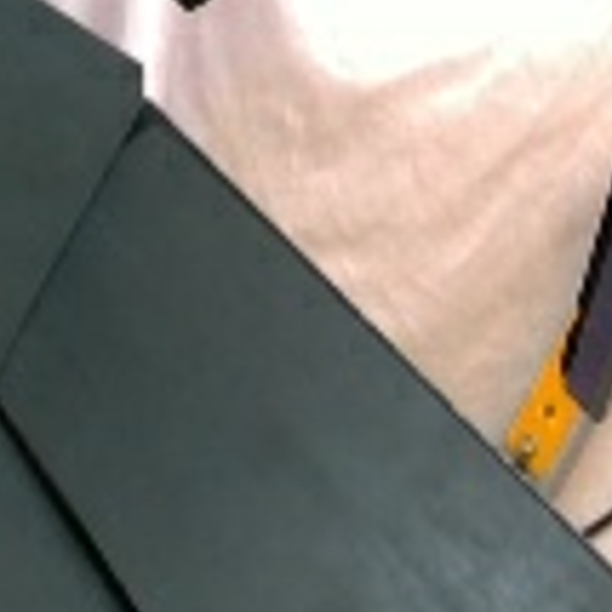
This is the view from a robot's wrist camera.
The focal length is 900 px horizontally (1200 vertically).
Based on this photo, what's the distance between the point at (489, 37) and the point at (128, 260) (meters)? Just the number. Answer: 0.27
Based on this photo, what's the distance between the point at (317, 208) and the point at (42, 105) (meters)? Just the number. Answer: 0.20
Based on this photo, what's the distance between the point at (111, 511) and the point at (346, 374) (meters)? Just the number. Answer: 0.15
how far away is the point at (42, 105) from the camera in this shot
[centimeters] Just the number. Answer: 61
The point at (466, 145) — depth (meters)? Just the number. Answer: 0.63
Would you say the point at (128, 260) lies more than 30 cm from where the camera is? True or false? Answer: true
